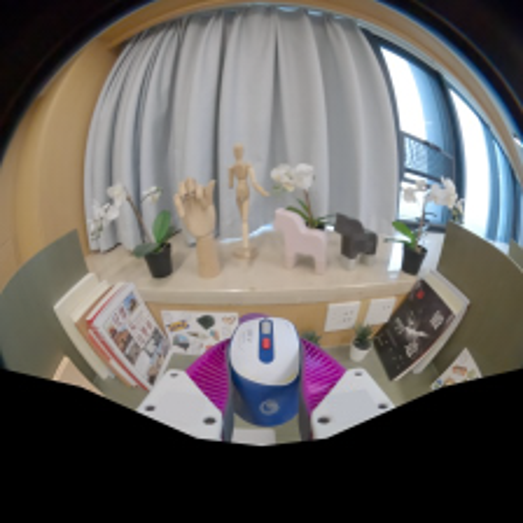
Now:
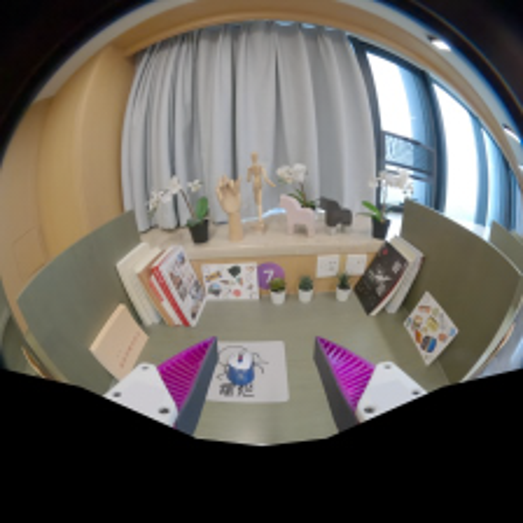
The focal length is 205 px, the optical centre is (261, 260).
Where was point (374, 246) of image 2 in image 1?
[406, 286]
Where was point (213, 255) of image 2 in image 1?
[175, 300]
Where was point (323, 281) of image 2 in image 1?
[333, 335]
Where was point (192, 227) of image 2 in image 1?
[147, 256]
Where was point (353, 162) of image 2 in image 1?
[372, 166]
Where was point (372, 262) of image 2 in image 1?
[400, 307]
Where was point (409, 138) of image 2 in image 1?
[430, 143]
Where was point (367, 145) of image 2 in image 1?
[389, 147]
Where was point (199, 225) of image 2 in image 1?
[157, 252]
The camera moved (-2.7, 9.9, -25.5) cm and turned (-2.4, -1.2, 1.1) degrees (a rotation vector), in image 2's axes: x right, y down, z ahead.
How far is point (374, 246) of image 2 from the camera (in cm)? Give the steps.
Same point in image 1: (406, 286)
Lens distortion: too large to triangulate
Depth ≈ 71.0 cm
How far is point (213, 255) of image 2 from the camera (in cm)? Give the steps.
Same point in image 1: (175, 300)
Lens distortion: too large to triangulate
Depth ≈ 73.6 cm
